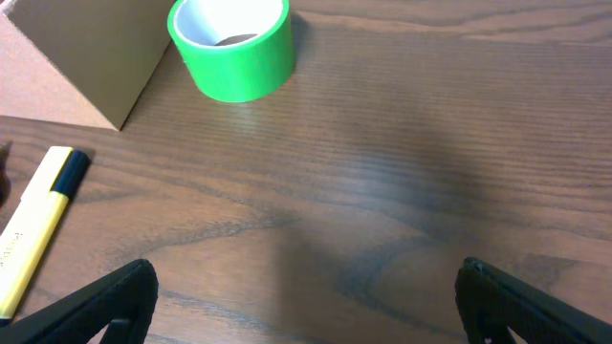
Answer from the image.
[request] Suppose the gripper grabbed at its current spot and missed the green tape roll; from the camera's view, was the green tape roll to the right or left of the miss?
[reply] Left
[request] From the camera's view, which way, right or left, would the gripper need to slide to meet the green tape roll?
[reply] Left
